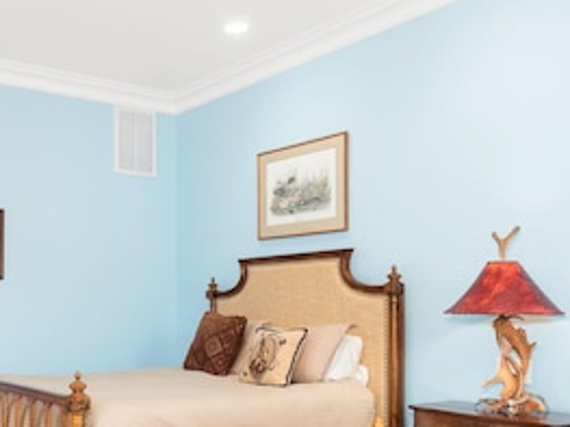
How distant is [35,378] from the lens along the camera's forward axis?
3658 millimetres

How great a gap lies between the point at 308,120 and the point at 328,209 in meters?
0.59

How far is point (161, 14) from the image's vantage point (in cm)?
419

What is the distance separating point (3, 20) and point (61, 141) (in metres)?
1.12

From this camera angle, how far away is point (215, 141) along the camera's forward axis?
17.5 ft

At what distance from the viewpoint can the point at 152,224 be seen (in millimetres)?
5513

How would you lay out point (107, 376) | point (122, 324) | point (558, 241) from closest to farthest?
point (558, 241) < point (107, 376) < point (122, 324)

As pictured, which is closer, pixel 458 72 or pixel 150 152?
pixel 458 72

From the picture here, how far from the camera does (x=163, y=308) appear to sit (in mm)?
5491

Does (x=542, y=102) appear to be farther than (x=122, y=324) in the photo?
No

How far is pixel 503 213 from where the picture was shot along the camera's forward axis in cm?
367

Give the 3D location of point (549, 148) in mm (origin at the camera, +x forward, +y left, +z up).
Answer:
(3532, -1145, 265)

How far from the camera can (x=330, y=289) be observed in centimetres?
435

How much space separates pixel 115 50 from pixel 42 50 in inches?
18.6

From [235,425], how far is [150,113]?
3.10m

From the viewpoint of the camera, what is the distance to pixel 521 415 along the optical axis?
3.12 m

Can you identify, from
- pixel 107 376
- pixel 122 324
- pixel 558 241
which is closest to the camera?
pixel 558 241

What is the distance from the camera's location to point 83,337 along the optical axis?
5015 mm

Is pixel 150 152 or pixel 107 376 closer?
pixel 107 376

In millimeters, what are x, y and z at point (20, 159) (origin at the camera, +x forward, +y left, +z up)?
(4850, 1833, 380)

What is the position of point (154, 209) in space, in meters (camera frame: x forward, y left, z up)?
(5.54, 1.02, 0.03)

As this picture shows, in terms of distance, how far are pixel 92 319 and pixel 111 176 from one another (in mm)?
1079

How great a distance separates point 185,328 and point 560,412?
2.91m
